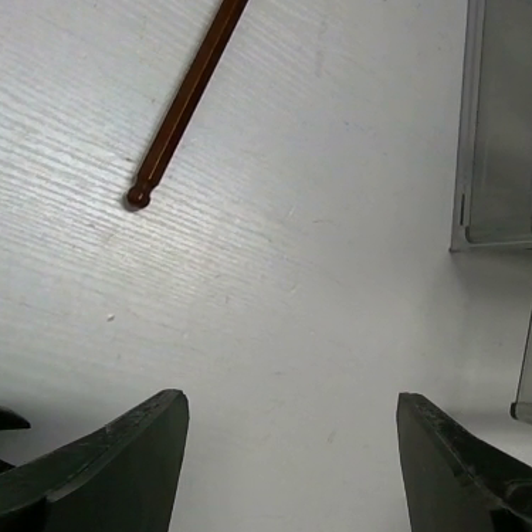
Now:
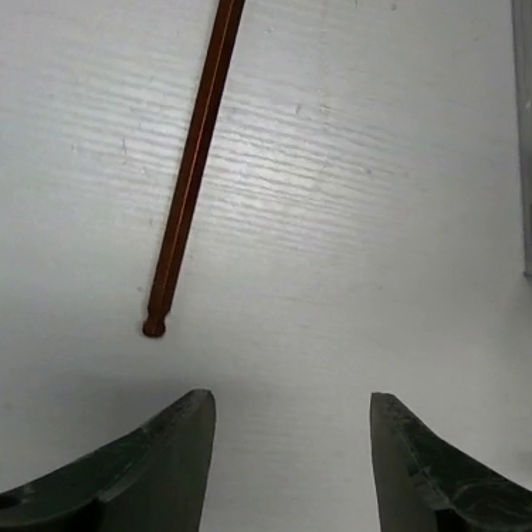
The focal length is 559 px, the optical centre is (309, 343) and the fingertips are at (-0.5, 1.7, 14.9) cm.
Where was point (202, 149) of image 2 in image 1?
[210, 63]
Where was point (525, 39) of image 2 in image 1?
[473, 60]
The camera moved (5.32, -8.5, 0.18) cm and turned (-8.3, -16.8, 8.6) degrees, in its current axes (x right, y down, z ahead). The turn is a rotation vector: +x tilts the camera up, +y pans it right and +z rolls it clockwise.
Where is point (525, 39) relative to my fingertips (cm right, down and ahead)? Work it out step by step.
Same point in image 1: (473, 60)
Lens distortion: small
Corrected for the turn = (473, 60) rotated by (8.3, 16.8, -8.6) degrees = (637, -144)
Parallax in y = -144 - 39 = -183 px
Pixels from centre = -144 - 343 = -487 px
Depth = (focal length * move down - pixels from centre * move ahead) / parallax = (559 * (-8.5) - (-487) * 0.18) / (-183) = (-4751.5 - (-87.66)) / (-183) = -4663.84 / (-183) = 25.5 cm
Right of the camera ~ 10.0 cm
Down from the camera ~ -14.1 cm
Offset = (right, down, depth) - fingertips = (10.0, -14.1, 25.5) - (-0.5, 1.7, 14.9) = (10.5, -15.8, 10.6) cm
Between the fingers? no
